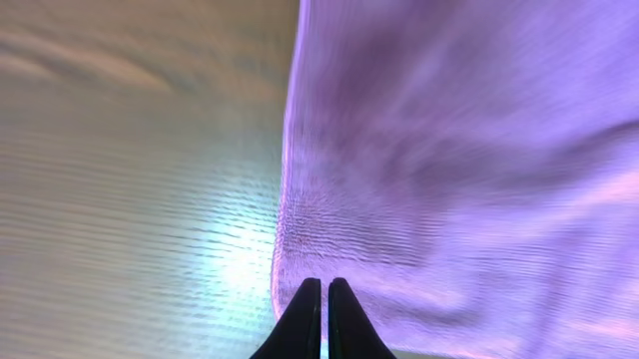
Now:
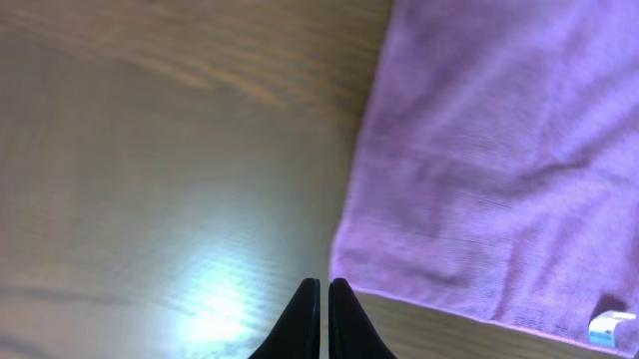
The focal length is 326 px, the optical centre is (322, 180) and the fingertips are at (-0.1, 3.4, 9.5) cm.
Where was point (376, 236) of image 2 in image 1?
[332, 270]
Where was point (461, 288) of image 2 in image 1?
[471, 326]
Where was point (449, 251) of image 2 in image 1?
[447, 279]
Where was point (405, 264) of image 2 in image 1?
[383, 301]
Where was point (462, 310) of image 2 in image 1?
[476, 353]
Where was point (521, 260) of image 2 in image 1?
[565, 279]
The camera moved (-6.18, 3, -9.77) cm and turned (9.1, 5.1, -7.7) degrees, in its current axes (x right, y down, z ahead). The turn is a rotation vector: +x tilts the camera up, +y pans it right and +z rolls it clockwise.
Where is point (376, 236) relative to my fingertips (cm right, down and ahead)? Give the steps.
Match in image 1: (332, 270)
Lens distortion: small
Without the rotation = (332, 270) rotated by (-9.1, -5.1, 7.7) degrees = (286, 328)
Parallax in y = 328 - 236 = 92 px
Pixels from centre = 328 - 180 = 148 px
Depth = (focal length * move down - pixels from centre * move ahead) / parallax = (326 * 3 - 148 * (-9.77)) / 92 = (978 - (-1445.96)) / 92 = 2423.96 / 92 = 26.3 cm
Right of the camera = (x - centre x) * depth / focal length = (376 - 322) * 26.3 / 326 = 4.4 cm
Down from the camera = (y - centre y) * depth / focal length = (236 - 180) * 26.3 / 326 = 4.5 cm
Offset = (right, down, depth) - fingertips = (4.4, 4.5, 26.3) - (-0.1, 3.4, 9.5) = (4.5, 1.1, 16.8) cm
Is that point where the fingertips would close? no
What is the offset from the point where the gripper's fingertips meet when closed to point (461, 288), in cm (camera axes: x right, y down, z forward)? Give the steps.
Match in image 1: (471, 326)
Lens distortion: small
Without the rotation = (471, 326) rotated by (-9.1, -5.1, 7.7) degrees = (424, 405)
Parallax in y = 405 - 288 = 117 px
Pixels from centre = 405 - 180 = 225 px
Depth = (focal length * move down - pixels from centre * move ahead) / parallax = (326 * 3 - 225 * (-9.77)) / 117 = (978 - (-2198.25)) / 117 = 3176.25 / 117 = 27.1 cm
Right of the camera: about 11.8 cm
Down from the camera: about 9.2 cm
Offset = (right, down, depth) - fingertips = (11.8, 9.2, 27.1) - (-0.1, 3.4, 9.5) = (11.9, 5.8, 17.6) cm
Is that point where the fingertips would close? no
